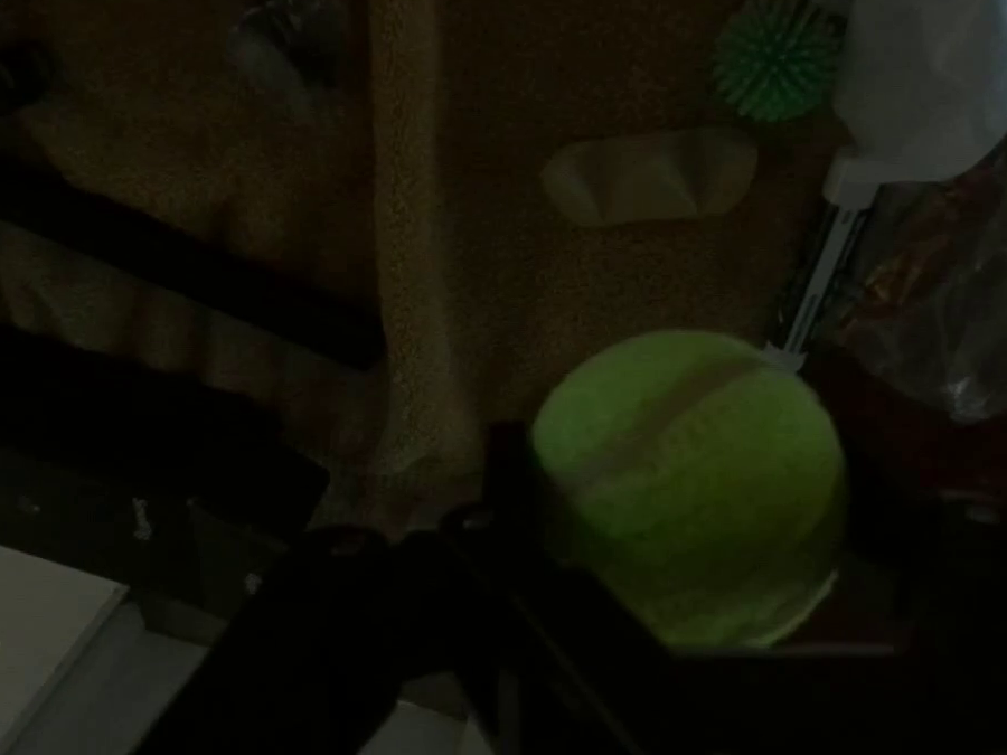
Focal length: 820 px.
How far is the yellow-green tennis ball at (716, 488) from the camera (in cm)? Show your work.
Real span ≈ 5.0 cm
Edges: (554, 488), (844, 488)
Apparent span = 844 - 554 = 290 px
Distance from the camera = focal length × real span / apparent span = 820 × 5.0 / 290 = 14.1 cm
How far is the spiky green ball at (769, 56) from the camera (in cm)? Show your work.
Real span ≈ 3.8 cm
Edges: (716, 45), (836, 70)
Apparent span = √((836 - 716)² + (70 - 45)²) = 123 px
Distance from the camera = focal length × real span / apparent span = 820 × 3.8 / 123 = 25.3 cm
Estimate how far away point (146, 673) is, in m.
1.76
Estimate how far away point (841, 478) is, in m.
0.14
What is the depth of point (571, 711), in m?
0.09
